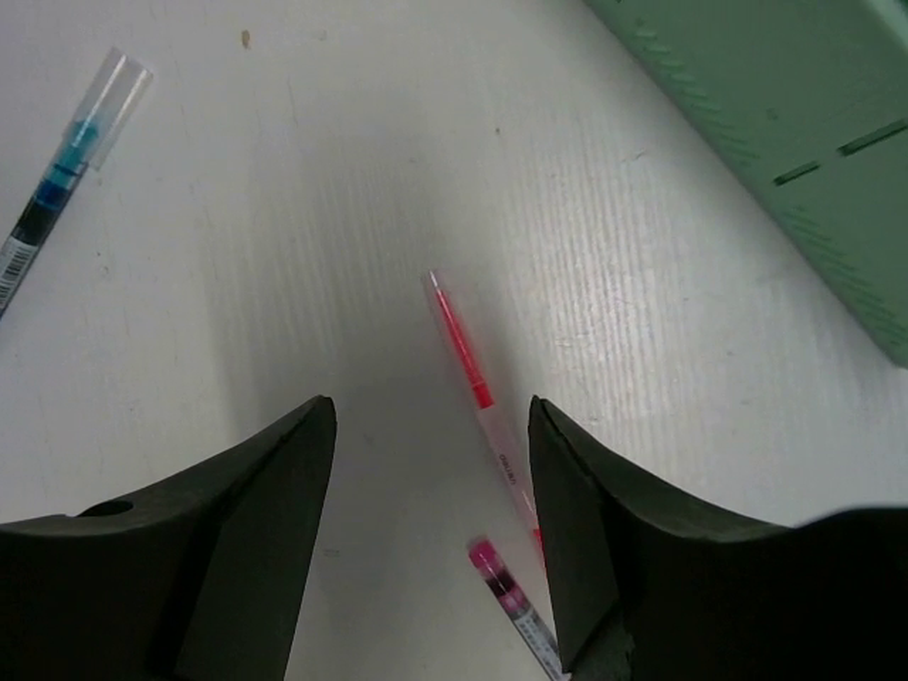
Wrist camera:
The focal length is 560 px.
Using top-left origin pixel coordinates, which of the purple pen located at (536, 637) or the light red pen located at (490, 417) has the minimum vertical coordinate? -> the light red pen
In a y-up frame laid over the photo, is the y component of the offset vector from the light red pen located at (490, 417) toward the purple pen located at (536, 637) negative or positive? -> negative
